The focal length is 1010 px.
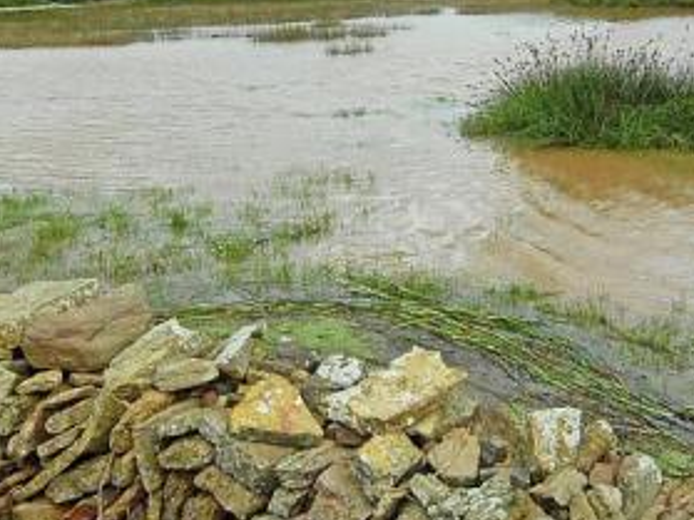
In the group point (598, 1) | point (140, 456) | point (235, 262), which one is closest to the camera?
point (140, 456)

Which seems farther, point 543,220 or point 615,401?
point 543,220

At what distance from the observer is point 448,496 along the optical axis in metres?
3.20

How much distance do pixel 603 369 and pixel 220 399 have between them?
2537 mm

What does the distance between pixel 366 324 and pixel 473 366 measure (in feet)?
2.67

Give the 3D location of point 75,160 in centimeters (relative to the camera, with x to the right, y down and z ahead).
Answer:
(-344, -128, 1274)

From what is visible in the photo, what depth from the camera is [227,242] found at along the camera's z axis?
8225 mm

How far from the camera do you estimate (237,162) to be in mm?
12298

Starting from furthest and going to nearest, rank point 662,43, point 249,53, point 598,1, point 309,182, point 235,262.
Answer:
1. point 598,1
2. point 249,53
3. point 662,43
4. point 309,182
5. point 235,262

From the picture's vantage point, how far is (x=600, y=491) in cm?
332

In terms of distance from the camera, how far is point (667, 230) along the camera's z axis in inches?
345

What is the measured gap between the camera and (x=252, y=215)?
9.35 m

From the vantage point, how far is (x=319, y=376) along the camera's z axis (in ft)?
13.3

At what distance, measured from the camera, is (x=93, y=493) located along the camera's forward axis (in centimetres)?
388

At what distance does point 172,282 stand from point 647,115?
7.43 m

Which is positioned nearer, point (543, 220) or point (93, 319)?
point (93, 319)

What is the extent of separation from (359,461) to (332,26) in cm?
3536

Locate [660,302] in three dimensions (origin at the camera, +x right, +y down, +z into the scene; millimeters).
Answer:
(2102, 265, 6872)

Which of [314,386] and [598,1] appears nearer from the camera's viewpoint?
[314,386]

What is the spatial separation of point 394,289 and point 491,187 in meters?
4.04

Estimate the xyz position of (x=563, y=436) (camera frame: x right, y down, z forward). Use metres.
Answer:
(0.75, 0.60, 3.60)

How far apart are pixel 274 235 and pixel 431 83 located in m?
12.1

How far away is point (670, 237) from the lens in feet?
27.9
